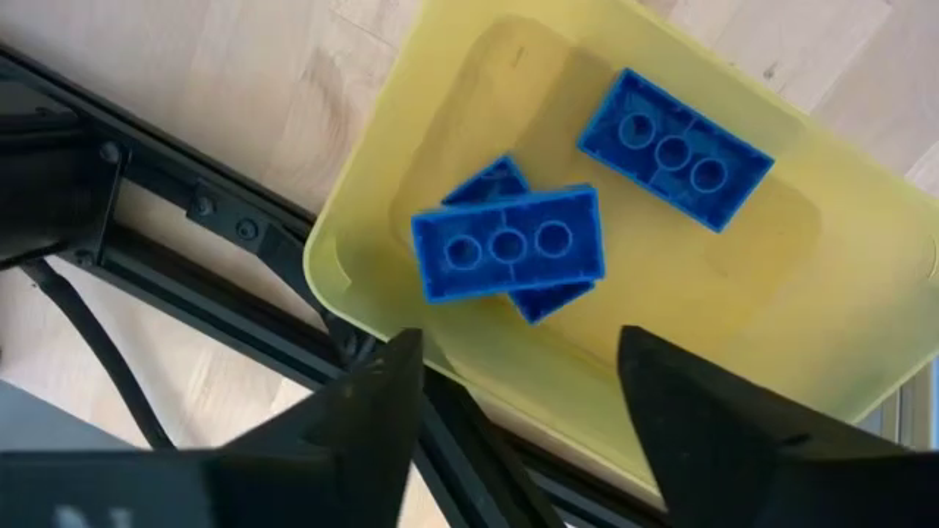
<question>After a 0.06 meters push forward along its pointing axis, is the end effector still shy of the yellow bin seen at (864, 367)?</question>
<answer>yes</answer>
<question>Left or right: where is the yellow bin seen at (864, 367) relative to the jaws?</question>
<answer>right</answer>
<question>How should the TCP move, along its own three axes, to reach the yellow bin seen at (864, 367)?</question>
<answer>0.152 meters right, 0.050 meters down and 0.074 meters forward</answer>
